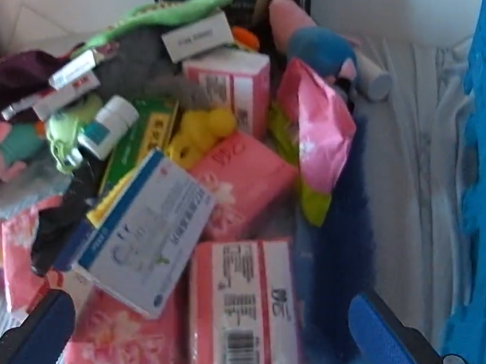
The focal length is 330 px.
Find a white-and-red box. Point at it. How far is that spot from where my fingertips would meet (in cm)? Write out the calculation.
Where the fingertips would meet: pixel (217, 286), depth ~ 12.9 cm
White-and-red box: pixel (244, 331), depth ~ 21.0 cm
Ahead = object depth - fingertip depth = 21.0 - 12.9 = 8.1 cm
Right of the fingertips ~ 1.9 cm
Down from the fingertips ~ 5.5 cm
Distance = sqrt(ahead**2 + right**2 + down**2) = sqrt(8.1**2 + 1.9**2 + 5.5**2) = 10.0 cm
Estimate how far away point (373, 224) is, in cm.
31.2
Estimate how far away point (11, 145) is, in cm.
37.6
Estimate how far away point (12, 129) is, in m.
0.370
